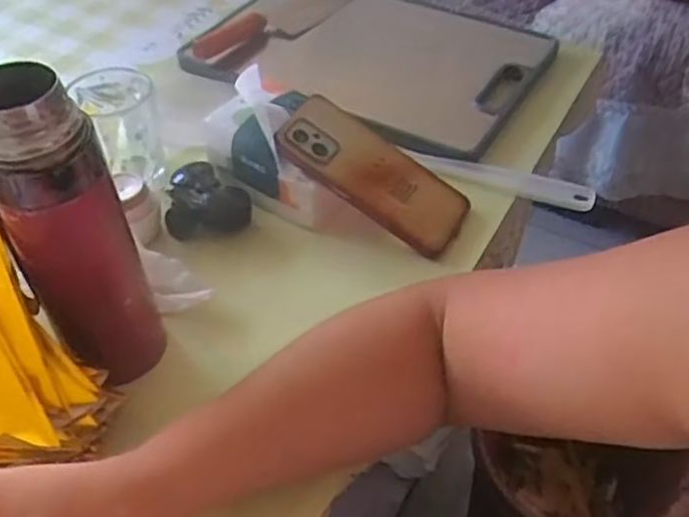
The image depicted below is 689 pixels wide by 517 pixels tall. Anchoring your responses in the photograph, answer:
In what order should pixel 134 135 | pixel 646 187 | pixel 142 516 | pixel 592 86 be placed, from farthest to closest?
pixel 646 187
pixel 592 86
pixel 134 135
pixel 142 516

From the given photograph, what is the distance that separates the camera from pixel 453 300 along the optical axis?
0.416 m

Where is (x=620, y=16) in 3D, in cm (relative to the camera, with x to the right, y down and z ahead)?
(40.6, -35.6, 102.3)

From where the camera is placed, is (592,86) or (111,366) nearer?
(111,366)

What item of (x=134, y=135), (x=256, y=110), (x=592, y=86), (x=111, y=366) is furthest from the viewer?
(x=592, y=86)

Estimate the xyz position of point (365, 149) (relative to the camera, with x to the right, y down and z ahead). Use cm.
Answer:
(1.7, -9.0, 57.3)

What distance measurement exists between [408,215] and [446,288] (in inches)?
5.67

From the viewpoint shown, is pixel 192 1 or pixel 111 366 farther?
pixel 192 1

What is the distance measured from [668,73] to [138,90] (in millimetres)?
777

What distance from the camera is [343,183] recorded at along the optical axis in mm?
556

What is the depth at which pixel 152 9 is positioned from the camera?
0.904m

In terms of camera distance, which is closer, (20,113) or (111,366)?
(20,113)

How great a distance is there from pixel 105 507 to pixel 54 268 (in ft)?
0.505

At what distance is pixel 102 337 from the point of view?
0.437 metres

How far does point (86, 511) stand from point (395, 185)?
35.3cm

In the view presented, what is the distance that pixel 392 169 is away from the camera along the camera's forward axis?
1.889 feet

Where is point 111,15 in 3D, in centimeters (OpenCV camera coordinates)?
(-29.0, -30.2, 85.3)

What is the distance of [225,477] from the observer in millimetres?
353

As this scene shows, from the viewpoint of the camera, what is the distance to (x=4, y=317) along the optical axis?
0.388 m

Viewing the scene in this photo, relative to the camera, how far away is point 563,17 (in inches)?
42.46

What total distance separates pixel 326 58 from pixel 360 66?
48mm

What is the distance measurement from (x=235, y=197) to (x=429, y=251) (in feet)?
0.538

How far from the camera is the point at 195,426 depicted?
35.5 cm
